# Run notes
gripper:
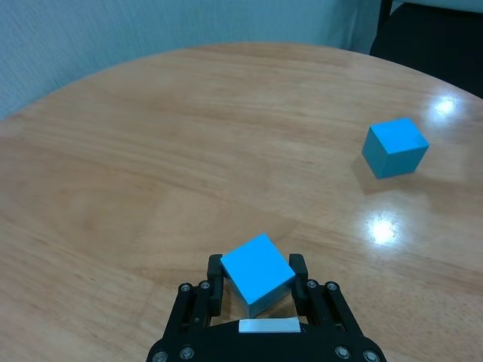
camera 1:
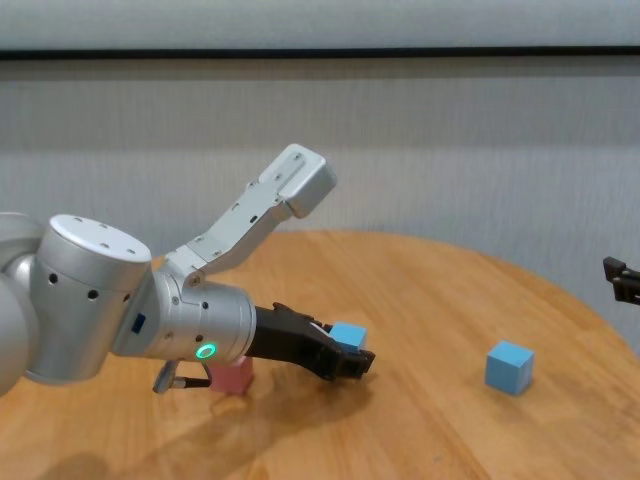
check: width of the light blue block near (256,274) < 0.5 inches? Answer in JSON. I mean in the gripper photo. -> {"value": false}
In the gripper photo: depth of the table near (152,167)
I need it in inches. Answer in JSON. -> {"value_in": 10.3}
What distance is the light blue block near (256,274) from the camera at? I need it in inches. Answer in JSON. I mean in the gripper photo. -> {"value_in": 6.2}
